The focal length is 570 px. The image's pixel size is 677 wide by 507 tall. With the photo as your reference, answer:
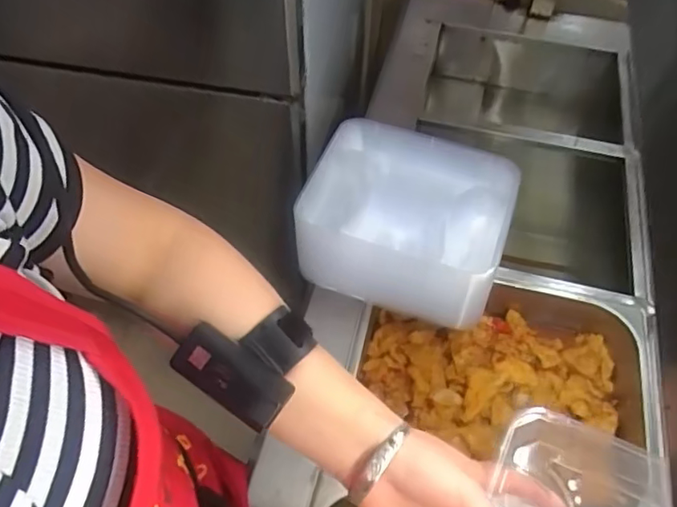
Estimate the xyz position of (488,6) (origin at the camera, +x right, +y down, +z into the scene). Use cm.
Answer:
(29.2, -47.9, 110.7)

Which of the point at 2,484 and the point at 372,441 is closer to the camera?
the point at 2,484

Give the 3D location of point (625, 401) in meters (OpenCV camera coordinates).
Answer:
(0.325, 0.168, 0.645)

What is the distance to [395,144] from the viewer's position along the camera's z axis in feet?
2.182

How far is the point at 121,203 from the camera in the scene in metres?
0.349

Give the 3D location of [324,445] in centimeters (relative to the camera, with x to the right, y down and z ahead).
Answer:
(-0.9, 12.1, 36.0)

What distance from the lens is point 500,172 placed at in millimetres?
642

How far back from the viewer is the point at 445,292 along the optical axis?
566 millimetres

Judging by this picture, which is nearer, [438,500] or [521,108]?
[438,500]

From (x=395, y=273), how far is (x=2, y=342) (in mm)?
419

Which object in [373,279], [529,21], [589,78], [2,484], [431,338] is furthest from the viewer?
[529,21]

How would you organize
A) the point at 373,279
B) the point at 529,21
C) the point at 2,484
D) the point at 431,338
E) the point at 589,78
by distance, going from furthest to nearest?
1. the point at 529,21
2. the point at 589,78
3. the point at 431,338
4. the point at 373,279
5. the point at 2,484

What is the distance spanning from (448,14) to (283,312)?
2.975ft

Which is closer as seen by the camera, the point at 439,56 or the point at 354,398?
the point at 354,398

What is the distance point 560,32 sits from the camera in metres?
1.110

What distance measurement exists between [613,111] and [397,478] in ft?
2.906

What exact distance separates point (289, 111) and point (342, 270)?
0.277 metres

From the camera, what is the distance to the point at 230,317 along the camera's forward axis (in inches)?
14.45

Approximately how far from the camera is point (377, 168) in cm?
65.7

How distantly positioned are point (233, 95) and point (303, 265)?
0.292m

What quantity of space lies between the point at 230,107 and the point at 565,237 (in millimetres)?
598

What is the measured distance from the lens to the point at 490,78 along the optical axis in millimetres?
1106

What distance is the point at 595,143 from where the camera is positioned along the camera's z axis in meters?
0.867
